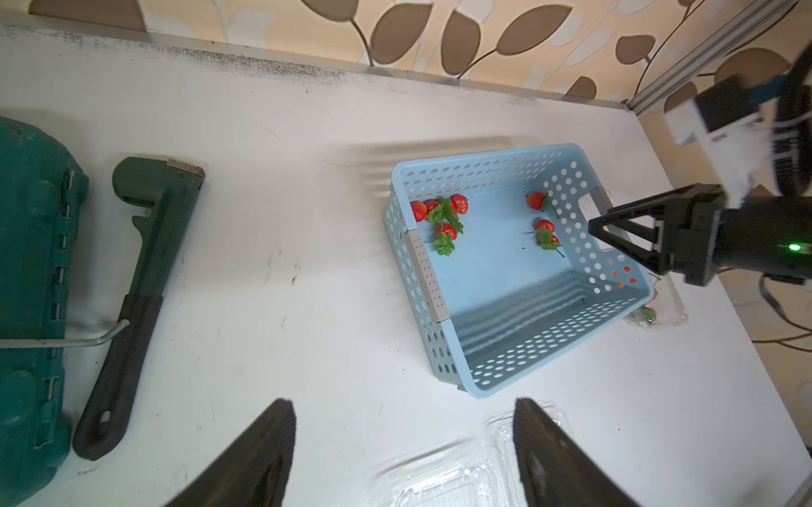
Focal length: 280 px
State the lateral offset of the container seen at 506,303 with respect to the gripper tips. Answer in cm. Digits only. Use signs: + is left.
-12.9
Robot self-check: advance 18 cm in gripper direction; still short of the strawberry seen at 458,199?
Yes.
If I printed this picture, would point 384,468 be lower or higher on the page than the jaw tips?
Lower.
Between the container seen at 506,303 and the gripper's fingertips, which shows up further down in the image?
The gripper's fingertips.
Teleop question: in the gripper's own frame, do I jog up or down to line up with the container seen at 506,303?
down
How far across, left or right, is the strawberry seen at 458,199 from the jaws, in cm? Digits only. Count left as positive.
-6.9
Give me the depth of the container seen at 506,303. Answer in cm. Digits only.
36.0
